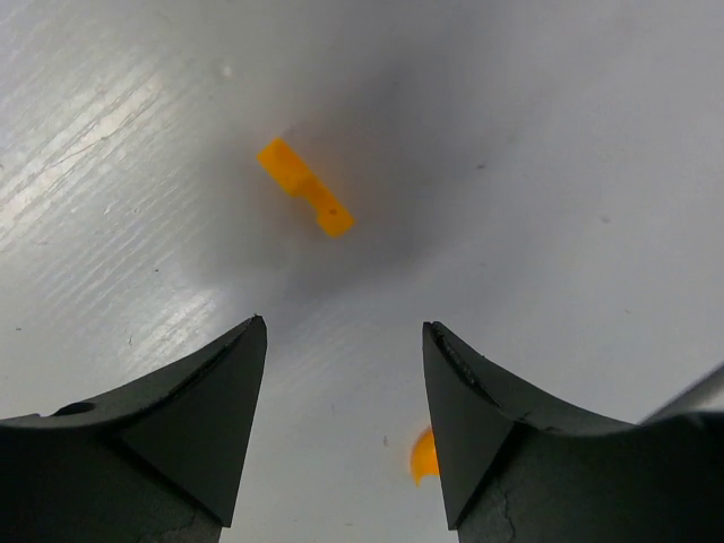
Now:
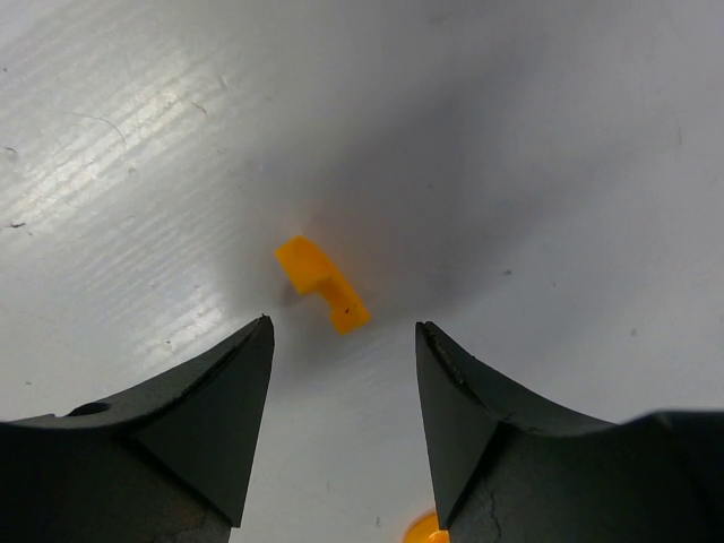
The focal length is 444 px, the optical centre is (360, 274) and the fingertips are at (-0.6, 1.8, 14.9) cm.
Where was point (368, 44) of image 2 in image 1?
out of view
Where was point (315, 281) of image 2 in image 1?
[299, 183]
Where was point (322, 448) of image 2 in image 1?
[322, 369]
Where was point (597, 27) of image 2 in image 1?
out of view
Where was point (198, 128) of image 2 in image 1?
[160, 36]
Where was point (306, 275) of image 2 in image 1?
[288, 174]
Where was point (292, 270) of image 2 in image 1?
[276, 173]
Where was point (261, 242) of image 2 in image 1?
[240, 148]
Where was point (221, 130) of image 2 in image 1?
[184, 36]
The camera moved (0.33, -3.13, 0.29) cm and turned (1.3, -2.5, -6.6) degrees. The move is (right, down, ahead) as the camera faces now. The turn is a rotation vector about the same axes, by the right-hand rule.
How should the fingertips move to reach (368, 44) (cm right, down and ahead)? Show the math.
In image 1: out of view, so can't triangulate
Estimated depth ≈ 13.1 cm
Right of the camera = (x - centre x) · depth / focal length = (368 - 360) · 13.1 / 444 = 0.2 cm
Down from the camera = (y - centre y) · depth / focal length = (44 - 274) · 13.1 / 444 = -6.8 cm
From the fingertips = (right, down, depth) - fingertips = (0.2, -6.8, 13.1) - (-0.6, 1.8, 14.9) = (0.8, -8.6, -1.8) cm
Between the fingers? no
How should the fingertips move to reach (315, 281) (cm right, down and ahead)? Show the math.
In image 1: (299, 183)
Lens distortion: small
Corrected for the turn = (299, 183) rotated by (-1.3, 2.5, 6.6) degrees = (329, 189)
Disparity in y = 189 - 281 = -92 px
Pixels from centre = 189 - 274 = -85 px
Depth = (focal length · move down - pixels from centre · move ahead) / disparity = (444 · (-3.13) - (-85) · 0.29) / (-92) = (-1389.72 - (-24.65)) / (-92) = -1365.07 / (-92) = 14.8 cm
Right of the camera = (x - centre x) · depth / focal length = (315 - 360) · 14.8 / 444 = -1.5 cm
Down from the camera = (y - centre y) · depth / focal length = (281 - 274) · 14.8 / 444 = 0.2 cm
From the fingertips = (right, down, depth) - fingertips = (-1.5, 0.2, 14.8) - (-0.6, 1.8, 14.9) = (-0.9, -1.6, -0.1) cm
Between the fingers? maybe
